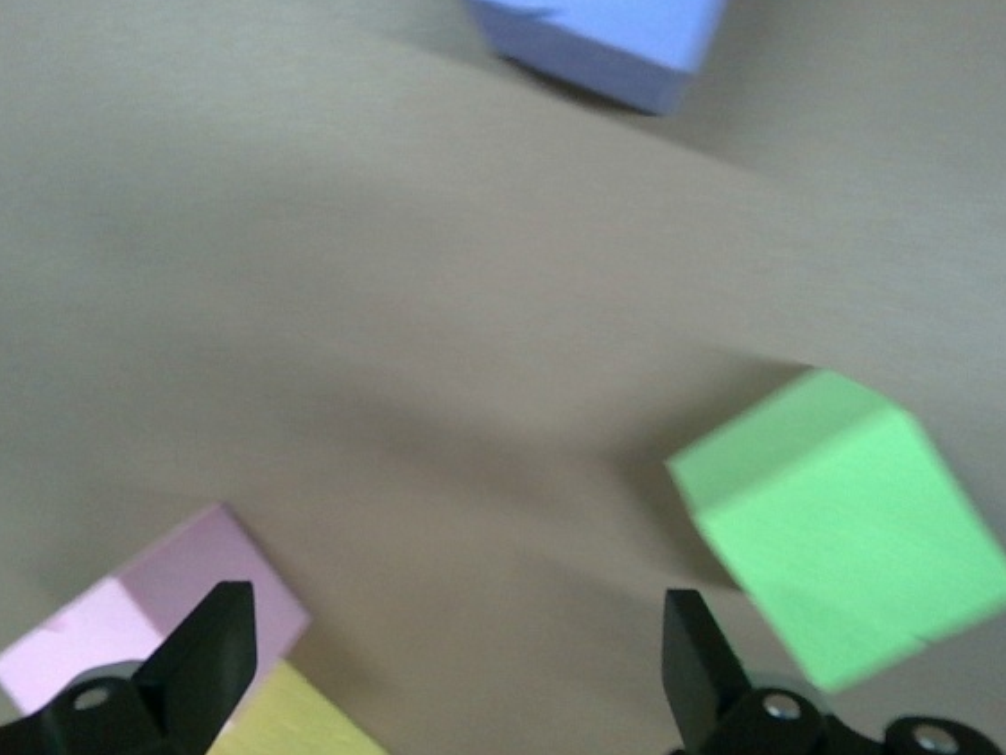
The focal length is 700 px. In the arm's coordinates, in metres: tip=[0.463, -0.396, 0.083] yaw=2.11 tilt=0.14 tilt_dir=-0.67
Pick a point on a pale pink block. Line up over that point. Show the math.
Pale pink block: at (142, 612)
Spot straight below the gripper: (508, 497)
Gap right in the image: about -0.106 m
Gap up in the image: about -0.021 m
Image right, in the arm's axes = (cos(yaw), sin(yaw)) = (cos(2.11), sin(2.11)) = (-0.513, 0.858)
Image up, in the arm's axes = (-sin(yaw), cos(yaw)) = (-0.858, -0.513)
Move = gap right * image right + gap up * image up = -0.106 * (-0.513, 0.858) + (-0.021) * (-0.858, -0.513) = (0.072, -0.080) m
Target = tip + move = (0.463, -0.396) + (0.072, -0.080) = (0.535, -0.476) m
Distance to move = sqrt(0.072^2 + (-0.080)^2) = 0.108 m
Already lined up (within 0.02 m)? 0.108 >= 0.02, so no
